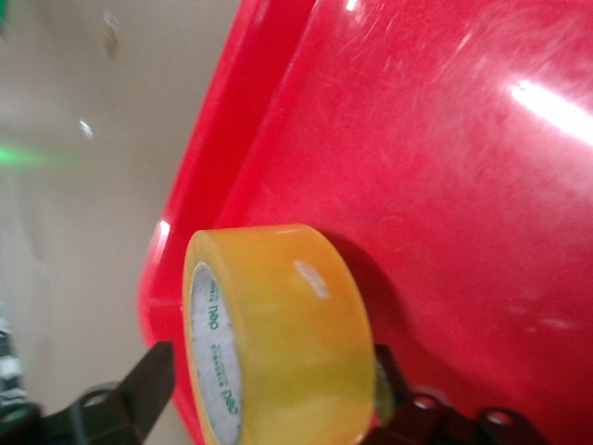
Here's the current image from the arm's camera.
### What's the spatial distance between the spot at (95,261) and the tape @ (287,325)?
15.3 inches

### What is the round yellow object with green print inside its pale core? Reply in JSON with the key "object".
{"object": "roll of tape"}

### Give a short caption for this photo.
Gripper at a tape roll

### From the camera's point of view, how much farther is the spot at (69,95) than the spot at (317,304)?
13.2 inches

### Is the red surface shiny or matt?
Shiny

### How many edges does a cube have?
A cube has 12 edges.

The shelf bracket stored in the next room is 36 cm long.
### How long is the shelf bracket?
The shelf bracket is 36 cm long.

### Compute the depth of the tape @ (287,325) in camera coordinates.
4.8 inches

